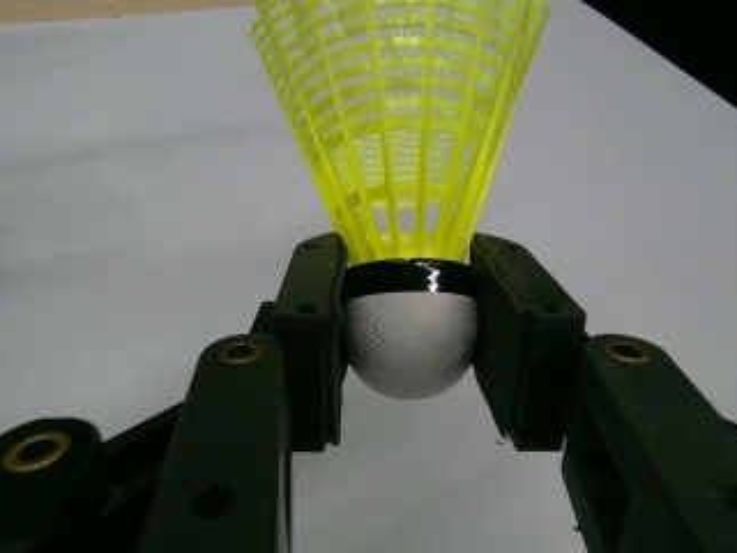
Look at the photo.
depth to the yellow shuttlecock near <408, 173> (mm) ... 84
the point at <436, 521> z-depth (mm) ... 158
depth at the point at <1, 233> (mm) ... 197
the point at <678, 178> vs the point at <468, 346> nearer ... point at <468, 346>
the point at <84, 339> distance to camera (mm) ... 175
